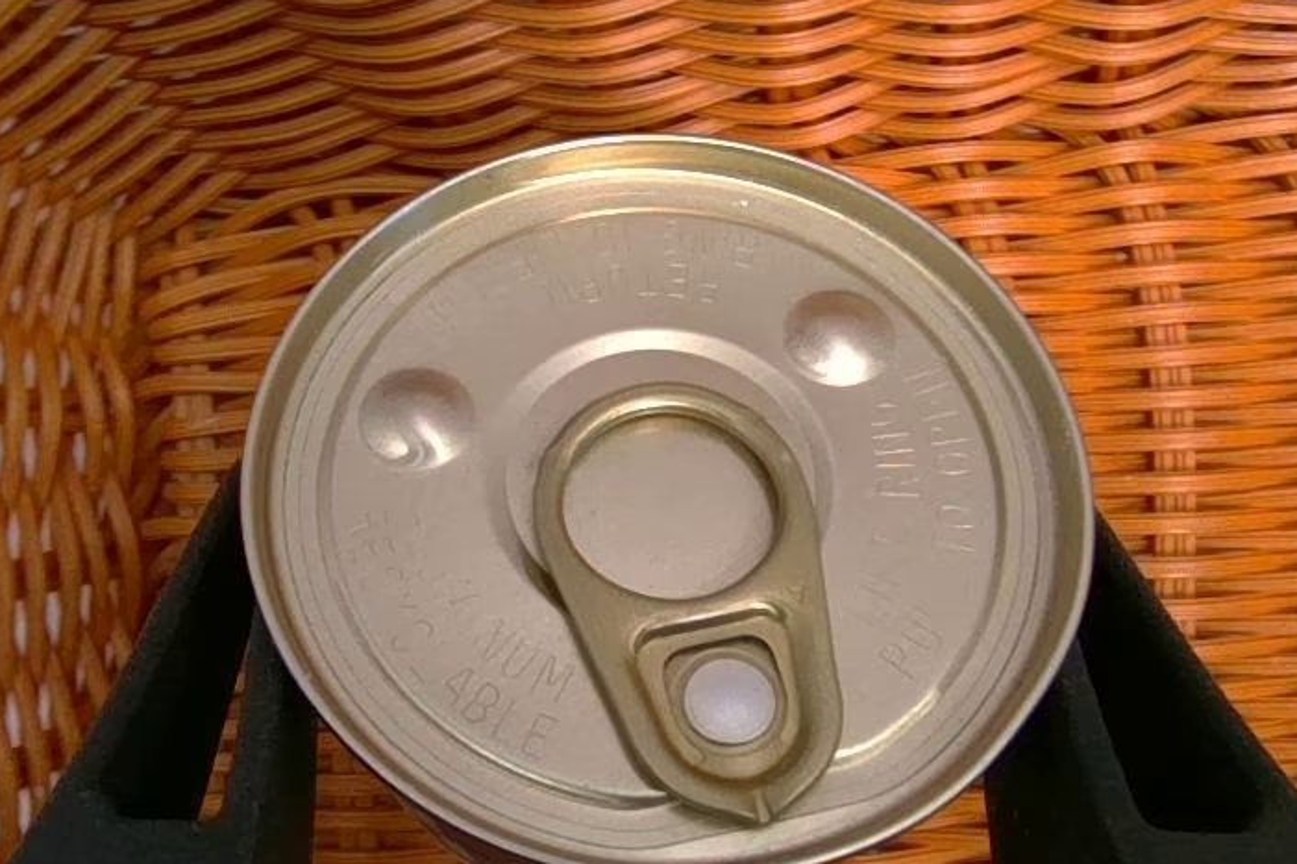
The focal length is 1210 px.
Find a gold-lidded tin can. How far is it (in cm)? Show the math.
Position in the image: (652, 350)
Opposite edges: (339, 734), (994, 286)
Apparent size = √((994 - 339)² + (734 - 286)²) = 794 px
Real size ≈ 6.6 cm
Distance from the camera = focal length · real size / apparent size = 1210 · 6.6 / 794 = 10.1 cm
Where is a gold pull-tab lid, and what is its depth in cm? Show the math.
Position in the image: (709, 665)
Opposite edges: (621, 393), (791, 803)
Apparent size = √((791 - 621)² + (803 - 393)²) = 444 px
Real size ≈ 3.4 cm
Distance from the camera = focal length · real size / apparent size = 1210 · 3.4 / 444 = 9.3 cm
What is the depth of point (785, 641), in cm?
9.0
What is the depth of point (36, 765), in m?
0.161
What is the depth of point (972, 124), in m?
0.171
